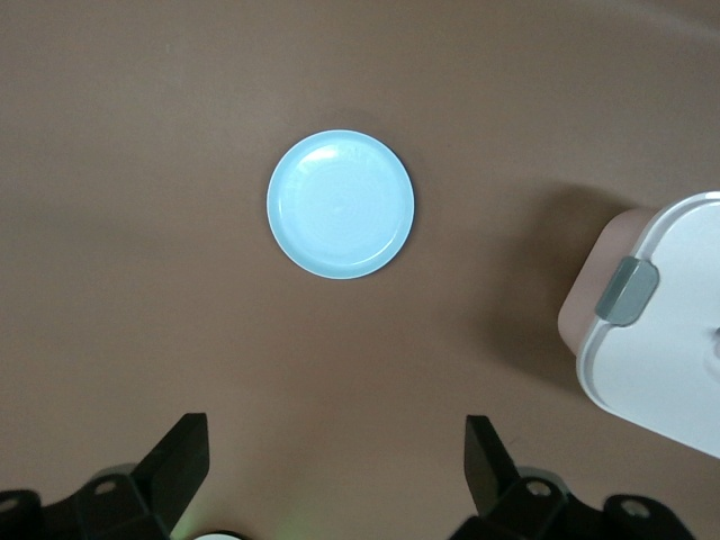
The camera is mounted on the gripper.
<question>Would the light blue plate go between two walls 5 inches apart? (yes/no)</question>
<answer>no</answer>
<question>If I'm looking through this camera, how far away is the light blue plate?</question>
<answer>I'd say 22.0 inches.</answer>
